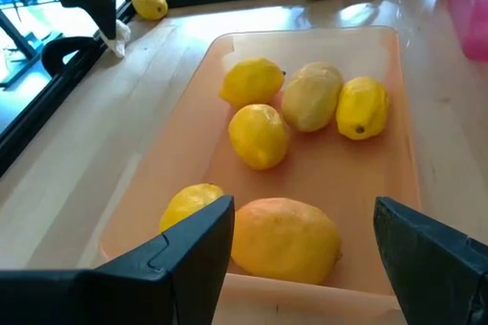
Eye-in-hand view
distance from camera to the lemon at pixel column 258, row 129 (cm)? 25.5 centimeters
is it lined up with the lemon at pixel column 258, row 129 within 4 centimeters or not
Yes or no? yes
